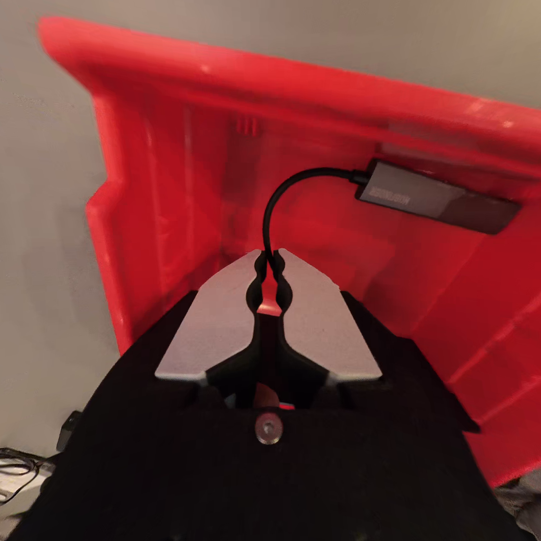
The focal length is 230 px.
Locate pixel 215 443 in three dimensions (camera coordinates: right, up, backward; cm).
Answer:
(-1.1, -3.6, -4.7)

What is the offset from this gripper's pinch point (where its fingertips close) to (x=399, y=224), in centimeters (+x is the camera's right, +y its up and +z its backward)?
(9.0, 2.2, -1.7)

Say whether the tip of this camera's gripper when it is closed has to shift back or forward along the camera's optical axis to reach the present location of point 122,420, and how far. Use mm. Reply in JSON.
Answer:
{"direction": "back", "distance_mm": 89}

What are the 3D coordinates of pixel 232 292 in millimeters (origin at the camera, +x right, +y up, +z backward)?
(-16, -9, -93)

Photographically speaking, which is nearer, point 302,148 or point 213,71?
point 213,71

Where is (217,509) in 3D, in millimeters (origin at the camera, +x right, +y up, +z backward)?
(-9, -41, -39)

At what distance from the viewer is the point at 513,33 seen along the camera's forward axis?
109 millimetres

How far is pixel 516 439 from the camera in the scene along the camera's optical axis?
122 millimetres

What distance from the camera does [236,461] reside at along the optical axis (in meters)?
0.044

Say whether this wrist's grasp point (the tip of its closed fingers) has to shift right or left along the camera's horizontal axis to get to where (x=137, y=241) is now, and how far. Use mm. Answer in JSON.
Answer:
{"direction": "left", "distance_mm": 50}

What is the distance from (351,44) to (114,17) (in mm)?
121

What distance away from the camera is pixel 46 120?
14.1cm

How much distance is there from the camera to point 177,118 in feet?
0.284

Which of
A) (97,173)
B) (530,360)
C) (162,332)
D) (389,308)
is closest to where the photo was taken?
(162,332)

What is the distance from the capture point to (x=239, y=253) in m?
0.178

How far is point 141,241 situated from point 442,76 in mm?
170

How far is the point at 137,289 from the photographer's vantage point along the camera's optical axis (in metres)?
0.091

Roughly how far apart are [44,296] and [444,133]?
0.320m

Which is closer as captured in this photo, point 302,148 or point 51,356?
point 302,148

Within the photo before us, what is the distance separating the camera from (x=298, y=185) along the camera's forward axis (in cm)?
15.0

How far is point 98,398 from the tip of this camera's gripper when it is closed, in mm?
105

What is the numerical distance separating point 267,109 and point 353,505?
3.81 inches

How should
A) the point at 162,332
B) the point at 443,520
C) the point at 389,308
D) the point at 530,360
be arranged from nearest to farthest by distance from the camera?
the point at 443,520 < the point at 162,332 < the point at 530,360 < the point at 389,308

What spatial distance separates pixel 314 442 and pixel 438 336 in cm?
18.2

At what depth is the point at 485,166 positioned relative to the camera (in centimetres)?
9.6

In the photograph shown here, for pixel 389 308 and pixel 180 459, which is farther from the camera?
pixel 389 308

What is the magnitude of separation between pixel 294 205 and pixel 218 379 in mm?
124
